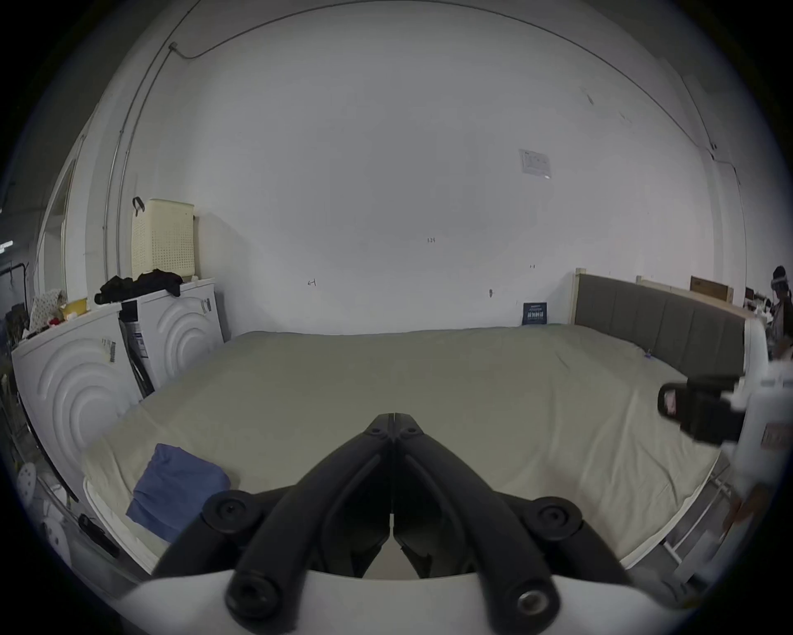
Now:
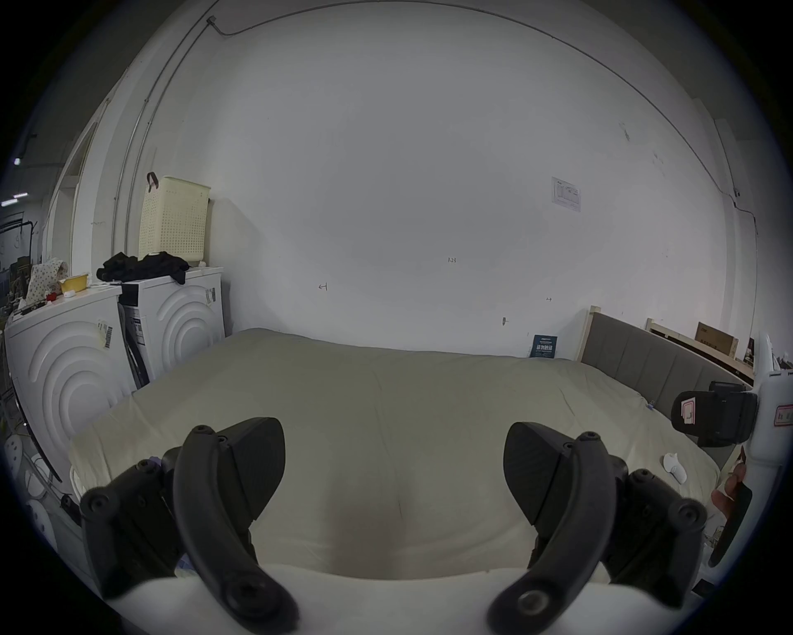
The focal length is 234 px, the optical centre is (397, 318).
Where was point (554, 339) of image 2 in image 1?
[544, 305]
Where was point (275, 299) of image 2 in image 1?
[268, 301]
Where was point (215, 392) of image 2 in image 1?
[218, 388]
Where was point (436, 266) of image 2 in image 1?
[416, 248]
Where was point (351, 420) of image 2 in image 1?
[347, 395]
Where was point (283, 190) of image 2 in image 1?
[263, 197]
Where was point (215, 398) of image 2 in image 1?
[218, 393]
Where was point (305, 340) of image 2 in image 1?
[300, 335]
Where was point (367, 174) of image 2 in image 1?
[340, 171]
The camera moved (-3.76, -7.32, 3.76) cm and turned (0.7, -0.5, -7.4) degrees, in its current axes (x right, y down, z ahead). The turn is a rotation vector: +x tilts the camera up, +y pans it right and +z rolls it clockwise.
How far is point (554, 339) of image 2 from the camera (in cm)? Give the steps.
Match in image 1: (544, 305)
Lens distortion: too large to triangulate
Depth ≈ 120.7 cm
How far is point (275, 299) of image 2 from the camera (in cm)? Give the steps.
Match in image 1: (268, 301)
Lens distortion: too large to triangulate
Depth ≈ 119.8 cm
